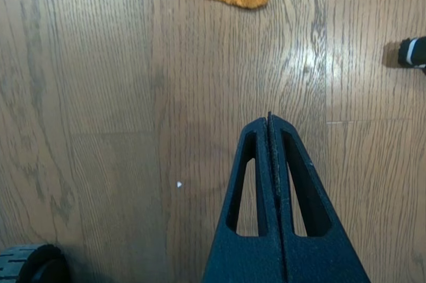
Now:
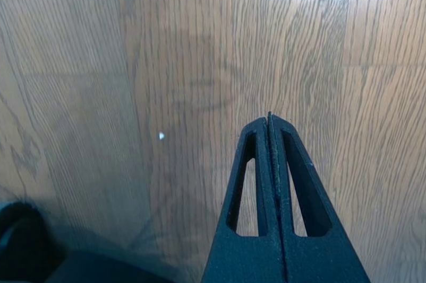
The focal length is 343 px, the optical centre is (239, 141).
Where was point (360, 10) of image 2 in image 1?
[336, 79]
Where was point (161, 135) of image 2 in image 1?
[179, 184]
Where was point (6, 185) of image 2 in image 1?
[41, 231]
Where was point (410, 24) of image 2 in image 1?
[376, 89]
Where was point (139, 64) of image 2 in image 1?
[164, 124]
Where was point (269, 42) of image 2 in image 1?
[266, 105]
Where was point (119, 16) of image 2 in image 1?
[151, 88]
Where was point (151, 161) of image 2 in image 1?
[169, 208]
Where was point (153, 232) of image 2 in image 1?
[167, 279]
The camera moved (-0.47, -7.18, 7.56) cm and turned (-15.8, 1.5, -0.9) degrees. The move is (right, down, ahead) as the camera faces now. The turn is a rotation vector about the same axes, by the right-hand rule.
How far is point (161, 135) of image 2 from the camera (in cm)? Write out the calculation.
Same point in image 1: (179, 184)
Lens distortion: small
Without the rotation = (179, 184) rotated by (15.8, -1.5, 0.9) degrees = (169, 88)
Shift in y = 88 - 135 = -47 px
Pixels from centre = 88 - 141 = -53 px
Depth = (focal length · move down - pixels from centre · move ahead) / shift = (343 · (-7.18) - (-53) · 7.56) / (-47) = (-2462.74 - (-400.68)) / (-47) = -2062.06 / (-47) = 43.9 cm
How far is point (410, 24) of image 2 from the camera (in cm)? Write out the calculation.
Same point in image 1: (376, 89)
Lens distortion: small
Without the rotation = (376, 89) rotated by (15.8, -1.5, 0.9) degrees = (378, -11)
Shift in y = -11 - 24 = -35 px
Pixels from centre = -11 - 141 = -152 px
Depth = (focal length · move down - pixels from centre · move ahead) / shift = (343 · (-7.18) - (-152) · 7.56) / (-35) = (-2462.74 - (-1149.12)) / (-35) = -1313.62 / (-35) = 37.5 cm
